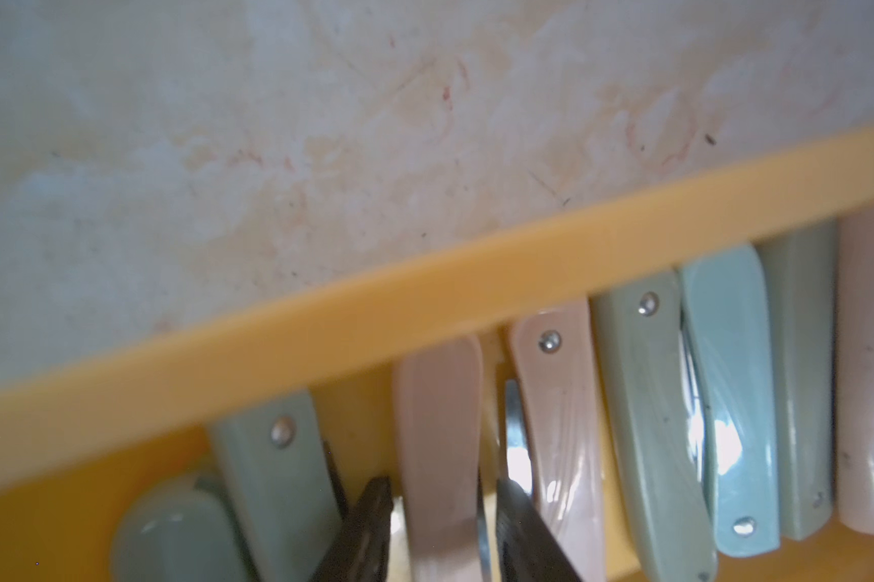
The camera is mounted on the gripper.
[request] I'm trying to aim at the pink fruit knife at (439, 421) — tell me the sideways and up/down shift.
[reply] Shift it 0.3 centimeters to the right and 2.5 centimeters up.
